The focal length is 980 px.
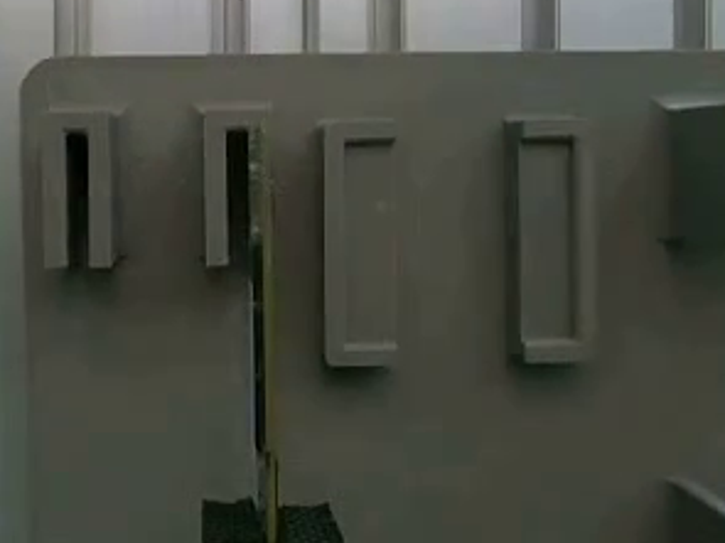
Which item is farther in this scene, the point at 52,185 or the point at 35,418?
the point at 35,418

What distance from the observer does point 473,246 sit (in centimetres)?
24.9

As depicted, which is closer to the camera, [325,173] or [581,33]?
[325,173]

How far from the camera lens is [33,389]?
0.235 m

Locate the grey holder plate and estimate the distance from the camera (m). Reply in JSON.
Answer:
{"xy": [453, 453], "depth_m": 0.255}

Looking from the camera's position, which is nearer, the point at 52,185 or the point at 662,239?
the point at 52,185

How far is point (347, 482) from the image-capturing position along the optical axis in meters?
0.251

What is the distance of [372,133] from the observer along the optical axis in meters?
0.231

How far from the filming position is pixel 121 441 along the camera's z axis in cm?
24.0

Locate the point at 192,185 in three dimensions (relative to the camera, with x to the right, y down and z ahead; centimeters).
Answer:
(-4.1, -2.1, 23.5)

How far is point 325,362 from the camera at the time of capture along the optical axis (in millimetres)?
237

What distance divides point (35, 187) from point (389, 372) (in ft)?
0.322

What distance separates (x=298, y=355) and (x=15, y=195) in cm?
8.1

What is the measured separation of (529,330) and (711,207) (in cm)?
5.0

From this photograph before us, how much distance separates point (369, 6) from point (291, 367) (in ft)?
0.305

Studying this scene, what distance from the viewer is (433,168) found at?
9.64 inches

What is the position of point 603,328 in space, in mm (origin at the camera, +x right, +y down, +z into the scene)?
(59, 13, 258)

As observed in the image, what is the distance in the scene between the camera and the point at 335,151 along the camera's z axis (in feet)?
0.753
